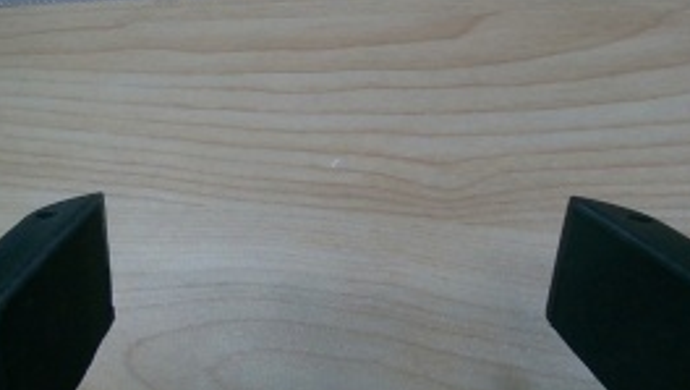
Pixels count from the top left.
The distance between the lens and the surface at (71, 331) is 8 centimeters.
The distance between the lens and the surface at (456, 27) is 19 centimeters.
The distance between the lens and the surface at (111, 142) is 17 centimeters.
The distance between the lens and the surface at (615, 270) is 9 centimeters.
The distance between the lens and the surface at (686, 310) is 7 centimeters.
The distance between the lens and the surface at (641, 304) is 8 centimeters.
